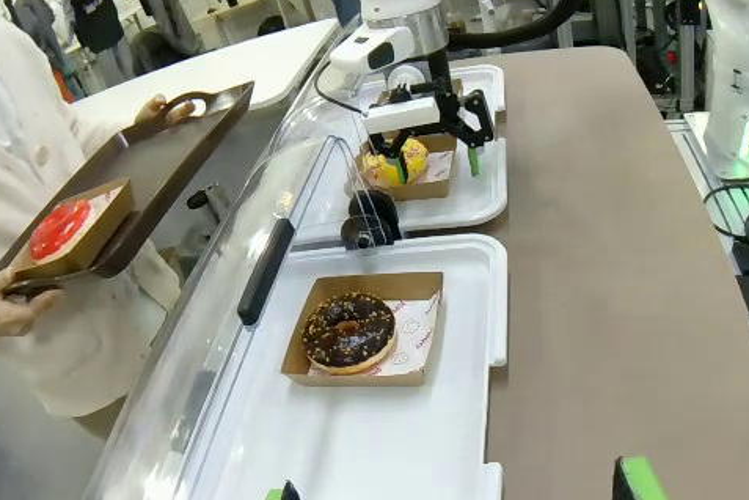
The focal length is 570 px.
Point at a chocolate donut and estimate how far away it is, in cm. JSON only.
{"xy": [349, 334], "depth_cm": 54.5}
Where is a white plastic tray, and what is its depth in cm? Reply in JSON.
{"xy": [391, 475], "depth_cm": 45.9}
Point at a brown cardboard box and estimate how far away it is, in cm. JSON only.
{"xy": [409, 286], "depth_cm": 58.4}
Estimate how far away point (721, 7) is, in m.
0.718
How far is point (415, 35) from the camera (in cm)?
53.6
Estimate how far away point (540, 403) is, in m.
0.480
